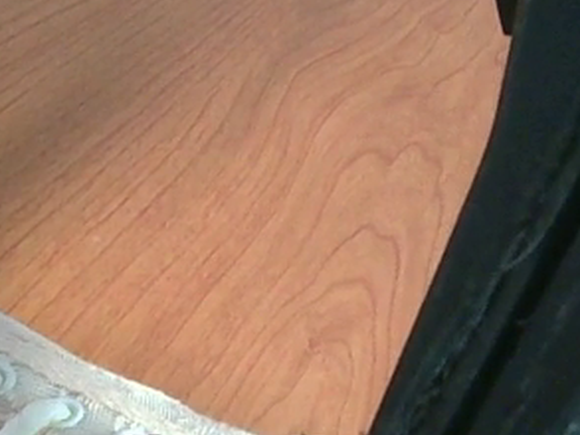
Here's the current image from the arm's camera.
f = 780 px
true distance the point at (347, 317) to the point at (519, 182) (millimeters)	213
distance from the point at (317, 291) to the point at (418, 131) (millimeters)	114
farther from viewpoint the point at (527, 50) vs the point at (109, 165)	point at (109, 165)
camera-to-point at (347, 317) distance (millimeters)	282
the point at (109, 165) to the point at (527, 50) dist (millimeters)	202
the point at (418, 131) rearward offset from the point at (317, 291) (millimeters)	80
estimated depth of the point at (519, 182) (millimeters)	72
